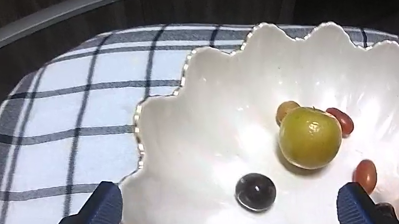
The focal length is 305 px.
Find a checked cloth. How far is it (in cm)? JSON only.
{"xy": [54, 123], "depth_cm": 24.3}
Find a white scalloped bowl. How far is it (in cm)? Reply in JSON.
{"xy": [212, 74], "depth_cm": 22.6}
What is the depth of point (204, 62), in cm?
22.1
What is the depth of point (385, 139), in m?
0.250
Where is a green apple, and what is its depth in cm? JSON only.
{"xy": [309, 136], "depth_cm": 20.2}
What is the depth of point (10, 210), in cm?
18.4
